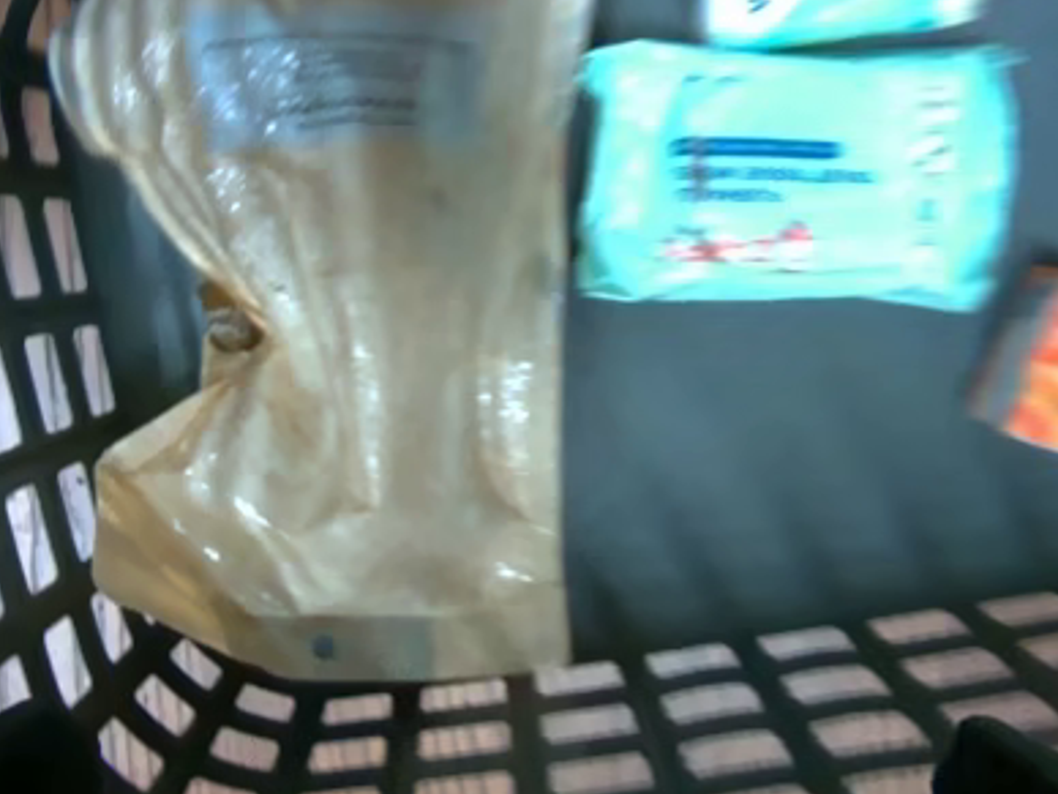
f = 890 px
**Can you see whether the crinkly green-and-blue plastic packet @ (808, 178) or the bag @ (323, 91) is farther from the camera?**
The crinkly green-and-blue plastic packet.

